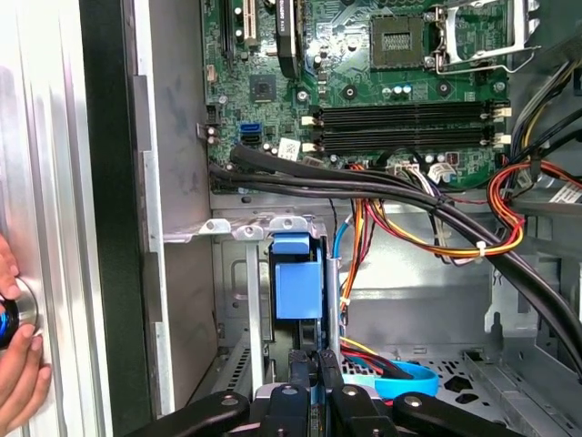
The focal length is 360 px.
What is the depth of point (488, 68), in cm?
27.6
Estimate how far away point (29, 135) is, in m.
0.333
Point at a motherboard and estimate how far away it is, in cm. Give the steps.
Location: (332, 84)
Opposite edges: (205, 94), (506, 94)
Size in pixels = 506 − 205 = 301 px
True size ≈ 24.4 cm
Distance from the camera = focal length × true size ÷ size in pixels = 360 × 24.4 ÷ 301 = 29.2 cm
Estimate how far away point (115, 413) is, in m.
0.159
